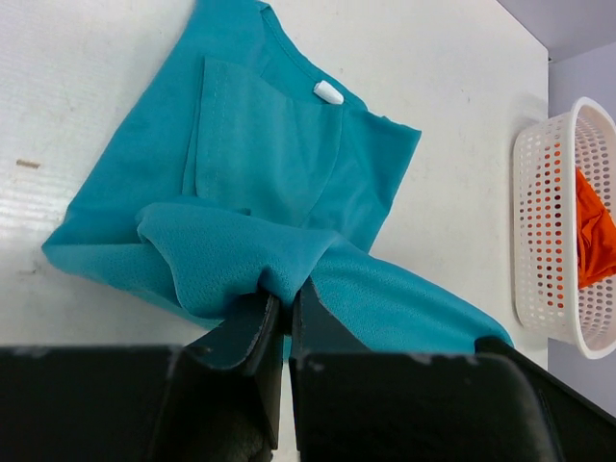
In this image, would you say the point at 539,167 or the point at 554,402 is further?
the point at 539,167

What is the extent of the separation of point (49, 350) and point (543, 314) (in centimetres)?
58.7

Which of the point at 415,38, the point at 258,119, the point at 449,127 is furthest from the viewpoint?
the point at 449,127

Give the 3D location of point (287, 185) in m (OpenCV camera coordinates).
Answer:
(-0.015, -0.040, 0.305)

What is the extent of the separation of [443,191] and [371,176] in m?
0.124

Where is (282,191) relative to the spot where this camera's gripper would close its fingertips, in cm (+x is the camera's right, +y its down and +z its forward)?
(-1.4, -5.2, 15.1)

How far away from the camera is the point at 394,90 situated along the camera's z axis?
1.304ft

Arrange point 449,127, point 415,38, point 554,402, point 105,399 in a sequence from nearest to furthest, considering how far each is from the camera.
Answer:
point 105,399, point 554,402, point 415,38, point 449,127

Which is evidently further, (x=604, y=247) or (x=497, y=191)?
(x=604, y=247)

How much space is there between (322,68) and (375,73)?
0.071m

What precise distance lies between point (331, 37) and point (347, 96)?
0.056m

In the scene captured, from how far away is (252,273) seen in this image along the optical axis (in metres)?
0.119

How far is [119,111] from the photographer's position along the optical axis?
0.235 m

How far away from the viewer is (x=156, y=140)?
24.6 cm

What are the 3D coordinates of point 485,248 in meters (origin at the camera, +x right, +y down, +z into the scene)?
(0.239, 0.018, 0.501)

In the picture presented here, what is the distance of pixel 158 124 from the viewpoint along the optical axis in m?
0.247

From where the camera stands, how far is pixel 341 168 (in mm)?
344

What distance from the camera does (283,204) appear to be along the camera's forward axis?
0.982ft

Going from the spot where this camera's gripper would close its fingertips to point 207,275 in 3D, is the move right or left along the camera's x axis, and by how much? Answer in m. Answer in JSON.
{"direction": "left", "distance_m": 0.026}

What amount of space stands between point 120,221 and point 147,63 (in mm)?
107

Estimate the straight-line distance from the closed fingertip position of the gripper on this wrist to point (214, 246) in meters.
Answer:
0.036

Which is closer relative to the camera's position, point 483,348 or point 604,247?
point 483,348

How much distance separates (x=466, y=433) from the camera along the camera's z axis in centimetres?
2.9

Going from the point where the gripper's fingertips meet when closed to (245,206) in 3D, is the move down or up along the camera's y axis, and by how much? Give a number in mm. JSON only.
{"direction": "up", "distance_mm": 39}

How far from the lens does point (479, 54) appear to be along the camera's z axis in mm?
510

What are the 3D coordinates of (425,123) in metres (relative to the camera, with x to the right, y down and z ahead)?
(0.136, -0.127, 0.429)
